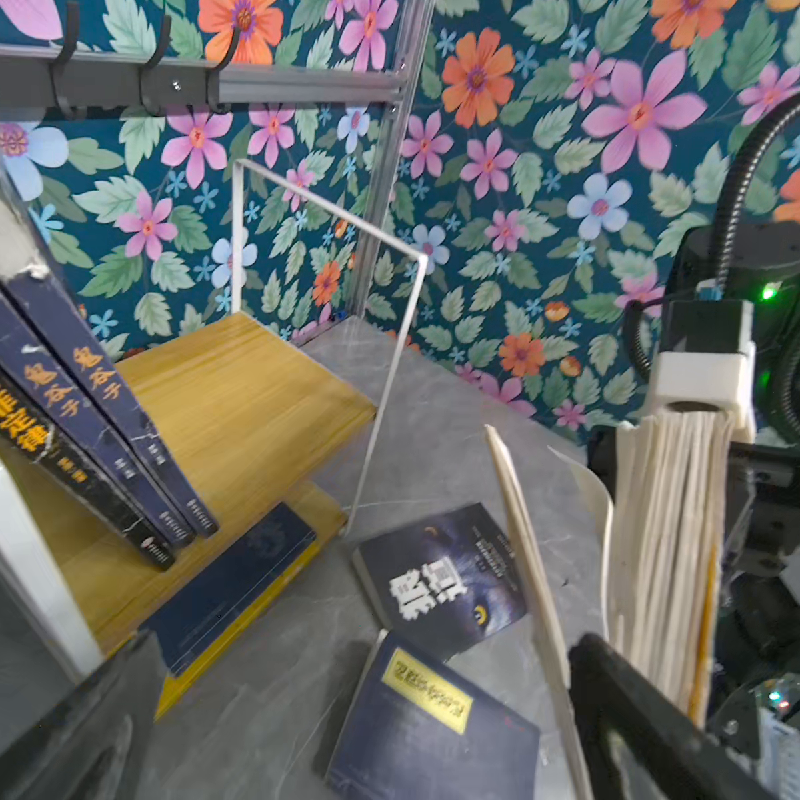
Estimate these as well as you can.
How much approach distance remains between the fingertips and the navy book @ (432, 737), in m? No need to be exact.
around 0.18m

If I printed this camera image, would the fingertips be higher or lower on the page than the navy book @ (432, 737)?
higher

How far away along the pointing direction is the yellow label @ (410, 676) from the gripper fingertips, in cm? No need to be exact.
around 22cm

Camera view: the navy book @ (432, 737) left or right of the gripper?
right

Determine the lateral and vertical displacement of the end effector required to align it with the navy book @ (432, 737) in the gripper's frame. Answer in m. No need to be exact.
right: 0.06m, down: 0.36m

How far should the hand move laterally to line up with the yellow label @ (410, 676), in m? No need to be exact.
right: 0.04m

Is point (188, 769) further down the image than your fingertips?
yes

